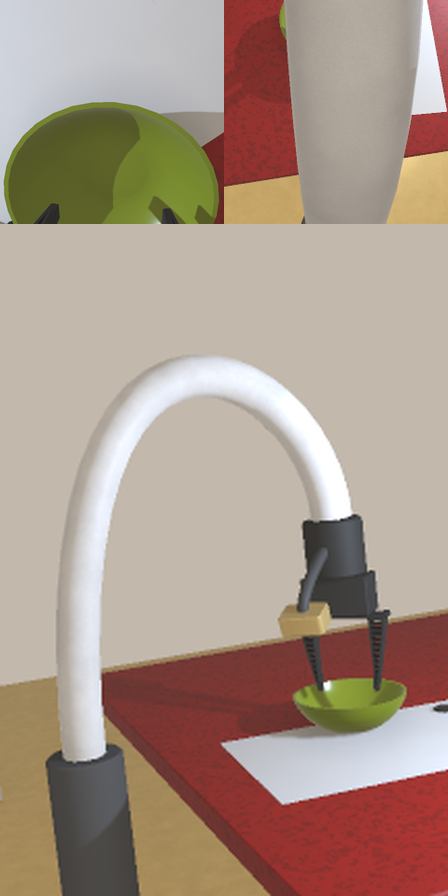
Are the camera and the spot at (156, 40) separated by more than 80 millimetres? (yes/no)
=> Yes
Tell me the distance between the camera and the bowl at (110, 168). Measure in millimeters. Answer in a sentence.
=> That's 158 millimetres.
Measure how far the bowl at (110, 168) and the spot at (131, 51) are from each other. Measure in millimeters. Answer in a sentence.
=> The distance is about 97 millimetres.
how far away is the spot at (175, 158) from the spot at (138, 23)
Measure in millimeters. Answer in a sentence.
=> My estimate is 100 millimetres.
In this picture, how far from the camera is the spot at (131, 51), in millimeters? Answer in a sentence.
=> The camera is 133 millimetres from the spot at (131, 51).
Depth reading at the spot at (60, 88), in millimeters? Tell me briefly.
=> Roughly 147 millimetres.
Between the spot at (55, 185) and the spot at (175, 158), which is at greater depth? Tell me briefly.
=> Looks like the spot at (55, 185).
